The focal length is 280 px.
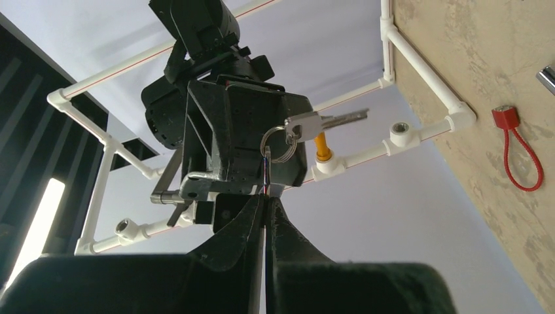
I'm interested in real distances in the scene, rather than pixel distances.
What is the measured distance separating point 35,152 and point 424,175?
8.206 feet

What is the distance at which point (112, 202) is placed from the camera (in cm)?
104.2

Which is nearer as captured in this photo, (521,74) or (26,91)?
(521,74)

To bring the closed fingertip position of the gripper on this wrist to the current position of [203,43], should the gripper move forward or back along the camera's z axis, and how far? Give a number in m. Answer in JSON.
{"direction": "forward", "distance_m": 0.099}

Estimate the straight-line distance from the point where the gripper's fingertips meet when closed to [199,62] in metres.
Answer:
0.175

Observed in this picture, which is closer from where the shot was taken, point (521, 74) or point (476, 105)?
point (521, 74)

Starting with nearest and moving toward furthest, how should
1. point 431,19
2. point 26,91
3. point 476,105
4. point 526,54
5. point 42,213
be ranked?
point 526,54, point 476,105, point 431,19, point 42,213, point 26,91

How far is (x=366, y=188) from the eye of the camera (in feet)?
2.612

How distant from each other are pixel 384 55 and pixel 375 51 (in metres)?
0.127

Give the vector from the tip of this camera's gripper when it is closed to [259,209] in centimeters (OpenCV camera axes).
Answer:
(-0.2, -0.2, -2.4)

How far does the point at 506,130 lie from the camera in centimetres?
44.6

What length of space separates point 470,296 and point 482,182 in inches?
9.79

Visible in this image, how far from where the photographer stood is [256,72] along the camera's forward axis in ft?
0.893

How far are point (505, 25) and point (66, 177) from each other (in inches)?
106.13

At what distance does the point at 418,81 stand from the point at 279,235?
2.478 feet

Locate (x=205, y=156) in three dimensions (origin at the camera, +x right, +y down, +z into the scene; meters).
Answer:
(-0.053, -0.002, 0.196)

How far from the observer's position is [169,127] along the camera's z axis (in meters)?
0.277

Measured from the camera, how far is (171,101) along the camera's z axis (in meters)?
0.273

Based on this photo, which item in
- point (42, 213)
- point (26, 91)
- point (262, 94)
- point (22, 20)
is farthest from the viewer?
point (26, 91)

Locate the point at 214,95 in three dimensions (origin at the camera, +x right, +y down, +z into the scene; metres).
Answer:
(-0.040, -0.038, 0.168)

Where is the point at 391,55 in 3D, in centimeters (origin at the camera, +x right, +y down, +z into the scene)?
(31.8, -30.1, 81.4)

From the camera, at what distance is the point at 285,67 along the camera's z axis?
0.915m

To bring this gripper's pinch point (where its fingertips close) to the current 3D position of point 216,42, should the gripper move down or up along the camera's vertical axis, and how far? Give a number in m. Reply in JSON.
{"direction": "up", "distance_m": 0.127}

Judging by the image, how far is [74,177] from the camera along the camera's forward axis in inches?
88.00

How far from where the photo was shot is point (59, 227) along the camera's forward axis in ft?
6.570

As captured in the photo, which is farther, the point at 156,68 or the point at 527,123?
the point at 156,68

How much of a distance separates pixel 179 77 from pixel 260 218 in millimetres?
203
